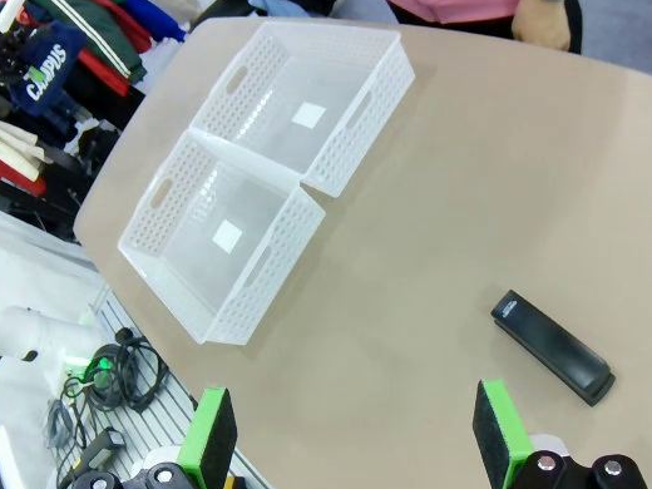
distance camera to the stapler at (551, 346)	324 mm
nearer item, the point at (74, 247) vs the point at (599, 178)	the point at (599, 178)
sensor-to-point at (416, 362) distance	420 mm
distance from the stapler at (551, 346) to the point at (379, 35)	410 mm
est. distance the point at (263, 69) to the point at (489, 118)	389 mm
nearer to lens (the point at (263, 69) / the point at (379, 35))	the point at (379, 35)
